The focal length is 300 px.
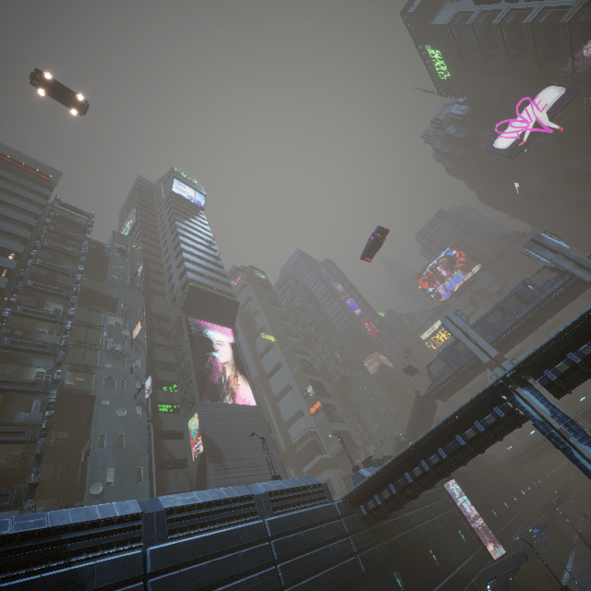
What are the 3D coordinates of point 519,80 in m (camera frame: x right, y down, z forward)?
(44.55, -42.71, 58.78)

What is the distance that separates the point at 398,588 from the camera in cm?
1764

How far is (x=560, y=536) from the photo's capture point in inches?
1625

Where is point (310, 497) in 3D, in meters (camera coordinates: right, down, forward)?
(0.97, 12.86, 18.83)

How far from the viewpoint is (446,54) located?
221 feet

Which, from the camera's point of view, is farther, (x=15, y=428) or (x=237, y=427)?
(x=237, y=427)

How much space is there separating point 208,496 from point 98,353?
23.2m

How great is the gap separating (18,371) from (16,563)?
2132cm

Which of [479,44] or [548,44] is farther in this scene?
[479,44]

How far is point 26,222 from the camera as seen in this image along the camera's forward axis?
34094mm

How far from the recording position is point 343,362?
7844cm

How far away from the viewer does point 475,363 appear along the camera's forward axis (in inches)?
1550

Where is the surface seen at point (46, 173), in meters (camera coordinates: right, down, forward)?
(-37.48, -18.43, 44.50)

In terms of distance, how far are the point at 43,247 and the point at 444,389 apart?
54.0 meters

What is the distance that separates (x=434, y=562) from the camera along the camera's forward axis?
21.3 metres

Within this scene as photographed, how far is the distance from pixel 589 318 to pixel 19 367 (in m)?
39.9

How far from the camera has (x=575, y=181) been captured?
2579 inches

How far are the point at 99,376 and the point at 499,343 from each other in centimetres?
4655

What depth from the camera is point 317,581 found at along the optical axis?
1460cm

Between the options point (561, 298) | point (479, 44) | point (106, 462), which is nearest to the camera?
point (106, 462)

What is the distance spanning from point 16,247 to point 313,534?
37.7 m

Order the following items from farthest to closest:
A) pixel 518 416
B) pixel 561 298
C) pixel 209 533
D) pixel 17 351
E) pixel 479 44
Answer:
1. pixel 479 44
2. pixel 561 298
3. pixel 17 351
4. pixel 518 416
5. pixel 209 533

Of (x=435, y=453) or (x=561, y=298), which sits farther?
(x=561, y=298)
